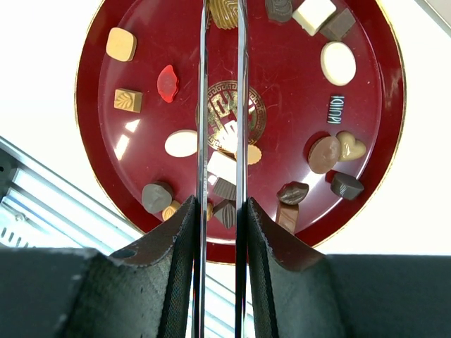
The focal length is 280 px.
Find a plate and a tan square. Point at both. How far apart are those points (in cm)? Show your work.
Plate: at (290, 93), depth ≈ 25.8 cm
Tan square: at (127, 100), depth ≈ 26.4 cm
Offset in the image plane ≈ 15.5 cm
Depth offset = 26.4 − 25.8 = 0.6 cm
Straight-line distance = √(offset in the image plane² + depth offset²) = √(15.5² + 0.6²) = 15.5 cm
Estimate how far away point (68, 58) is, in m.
0.281
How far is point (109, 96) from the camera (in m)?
0.281
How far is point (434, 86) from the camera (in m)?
0.243
